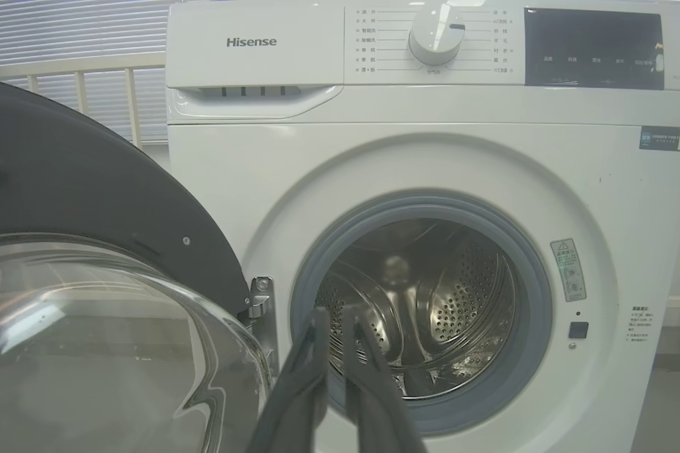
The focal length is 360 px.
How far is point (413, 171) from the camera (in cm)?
39.9
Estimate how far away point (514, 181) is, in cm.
39.8
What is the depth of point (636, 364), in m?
0.42
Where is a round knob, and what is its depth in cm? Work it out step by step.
Location: (436, 35)
Endpoints: (413, 24), (460, 43)
Span in the image = √((460 - 413)² + (43 - 24)²) = 51 px
True span ≈ 5.1 cm
Depth = focal length · true span / span in the image = 360 · 5.1 / 51 = 36.0 cm
